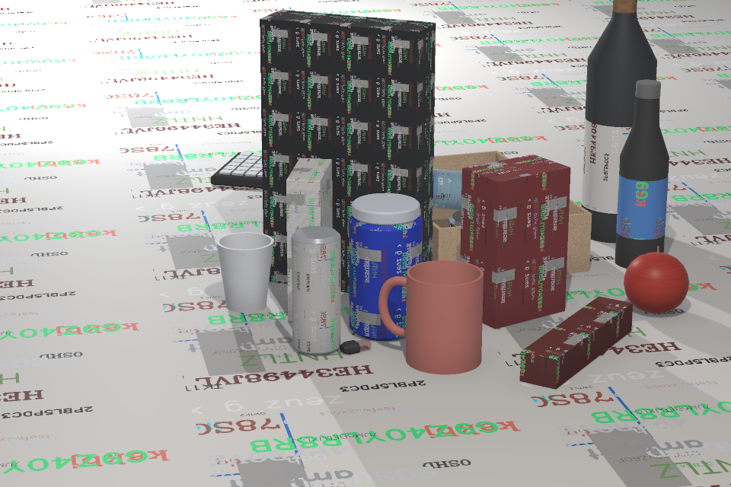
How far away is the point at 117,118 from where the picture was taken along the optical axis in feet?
9.61

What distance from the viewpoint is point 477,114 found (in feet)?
9.70

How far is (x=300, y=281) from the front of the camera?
76.26 inches

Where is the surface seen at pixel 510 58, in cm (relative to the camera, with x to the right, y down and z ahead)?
(26.9, -34.3, 334.8)

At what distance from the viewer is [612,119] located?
7.478ft

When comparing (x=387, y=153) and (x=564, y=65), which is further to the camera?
(x=564, y=65)

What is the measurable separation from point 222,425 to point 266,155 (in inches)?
17.76

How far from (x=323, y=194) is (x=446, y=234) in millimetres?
194

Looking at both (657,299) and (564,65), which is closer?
(657,299)

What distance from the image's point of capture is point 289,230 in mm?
2021

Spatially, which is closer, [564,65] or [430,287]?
[430,287]

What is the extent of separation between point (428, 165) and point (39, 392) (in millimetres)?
534

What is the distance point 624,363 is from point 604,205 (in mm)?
415

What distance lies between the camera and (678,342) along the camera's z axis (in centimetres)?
200.3

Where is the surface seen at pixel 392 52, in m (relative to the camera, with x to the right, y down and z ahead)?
(0.031, -0.215, 2.036)

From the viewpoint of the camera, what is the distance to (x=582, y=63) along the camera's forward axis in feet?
10.87

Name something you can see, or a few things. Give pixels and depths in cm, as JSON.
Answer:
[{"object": "box", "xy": [517, 236], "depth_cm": 202.0}, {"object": "jar", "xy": [381, 259], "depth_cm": 196.7}]

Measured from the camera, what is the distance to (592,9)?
12.453 feet
